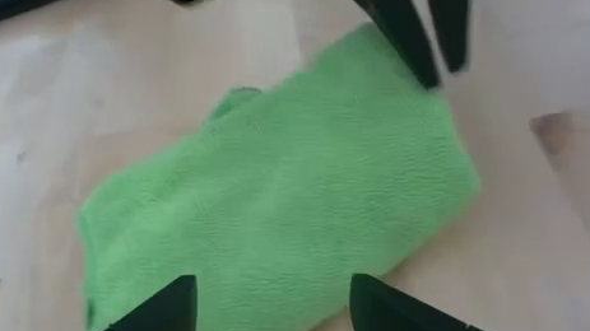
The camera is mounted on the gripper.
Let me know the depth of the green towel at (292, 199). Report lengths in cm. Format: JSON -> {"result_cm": 16.2}
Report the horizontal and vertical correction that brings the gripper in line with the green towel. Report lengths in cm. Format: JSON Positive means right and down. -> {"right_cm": 1.1, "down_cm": -0.9}
